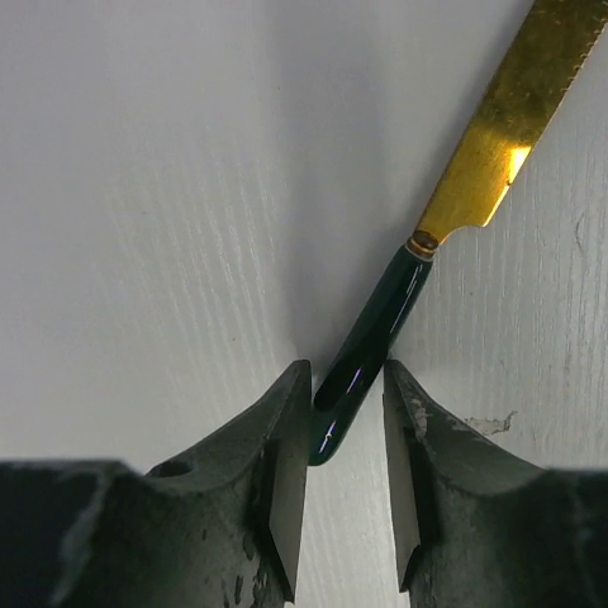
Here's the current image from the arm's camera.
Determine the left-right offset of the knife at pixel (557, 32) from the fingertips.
4.4cm right.

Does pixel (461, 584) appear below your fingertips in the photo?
Yes.

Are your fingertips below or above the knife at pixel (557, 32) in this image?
In the image, the fingertips are below the knife at pixel (557, 32).

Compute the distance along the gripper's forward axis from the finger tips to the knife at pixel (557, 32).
2.4cm or so.

